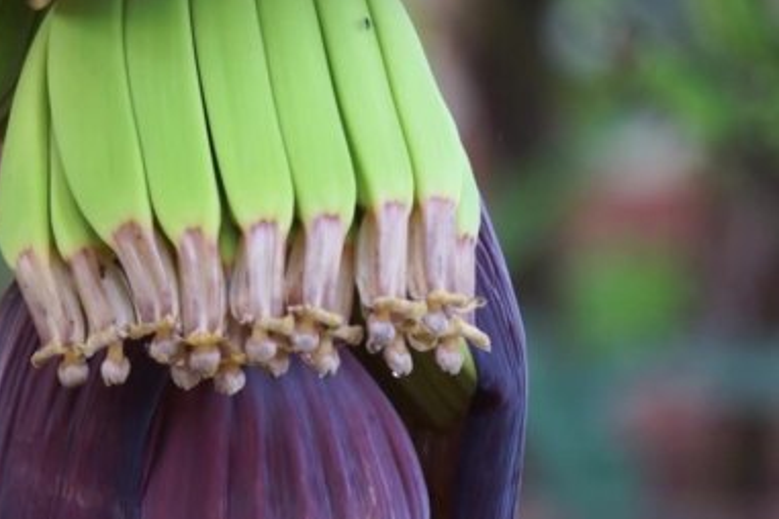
### Measure how far the green banana seen at column 362, row 135 and the hanging banana bunch seen at column 238, row 152 are from each other. Report lengths in millimetres. Reply in plain English.
Approximately 37 mm.

### please estimate depth for the hanging banana bunch seen at column 238, row 152
Report lengths in millimetres. Reply in plain English.
Estimated at 851 mm.

### Camera-to-green banana seen at column 362, row 135 range in millimetres? Reply in plain English.
862 mm from the camera.

